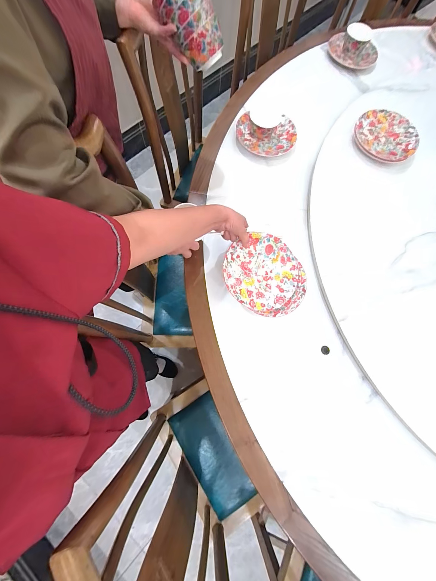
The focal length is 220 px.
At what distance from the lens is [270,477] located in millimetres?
510

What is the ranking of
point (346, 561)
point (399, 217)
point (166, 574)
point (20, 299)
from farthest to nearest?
point (399, 217) > point (346, 561) > point (166, 574) > point (20, 299)

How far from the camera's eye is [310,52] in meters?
0.873

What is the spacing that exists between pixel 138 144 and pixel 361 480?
1917 millimetres

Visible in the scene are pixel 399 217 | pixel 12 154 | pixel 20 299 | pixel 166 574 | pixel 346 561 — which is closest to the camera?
pixel 20 299

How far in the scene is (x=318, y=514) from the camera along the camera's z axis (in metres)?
0.497

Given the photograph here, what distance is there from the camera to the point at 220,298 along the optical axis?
0.618 metres

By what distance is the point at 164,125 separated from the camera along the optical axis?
1.504 m

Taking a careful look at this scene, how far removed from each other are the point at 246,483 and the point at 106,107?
1.083m

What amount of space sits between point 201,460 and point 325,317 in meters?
0.614

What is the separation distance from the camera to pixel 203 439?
759 mm

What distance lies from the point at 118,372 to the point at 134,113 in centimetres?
158.4

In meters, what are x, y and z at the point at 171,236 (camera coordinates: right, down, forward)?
(-0.088, -0.101, 0.416)

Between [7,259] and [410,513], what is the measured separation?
2.840 ft

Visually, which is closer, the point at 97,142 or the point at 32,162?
the point at 32,162

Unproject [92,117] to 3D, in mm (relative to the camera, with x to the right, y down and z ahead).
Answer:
(-243, -336, 430)

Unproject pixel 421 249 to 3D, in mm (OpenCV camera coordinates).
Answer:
(609, -124, 665)

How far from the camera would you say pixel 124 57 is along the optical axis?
517 millimetres

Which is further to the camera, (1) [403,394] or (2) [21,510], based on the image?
(1) [403,394]

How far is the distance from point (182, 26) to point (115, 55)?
0.915 metres

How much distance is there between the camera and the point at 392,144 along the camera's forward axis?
72.8 centimetres

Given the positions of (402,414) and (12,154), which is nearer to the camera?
(12,154)

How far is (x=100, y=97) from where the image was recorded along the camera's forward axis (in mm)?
419
